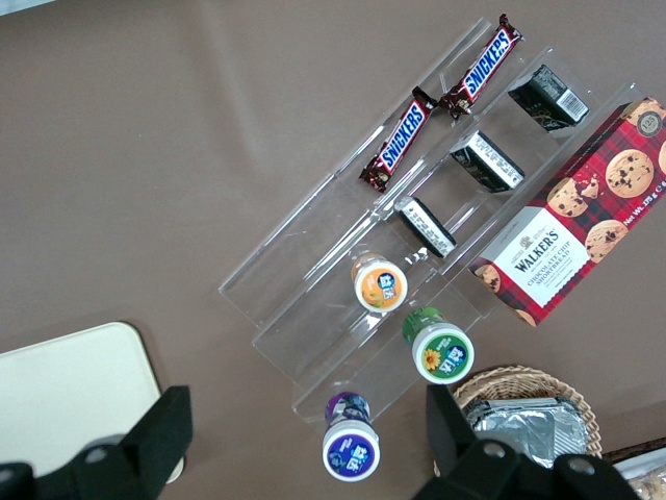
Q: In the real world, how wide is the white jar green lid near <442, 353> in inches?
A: Roughly 2 in.
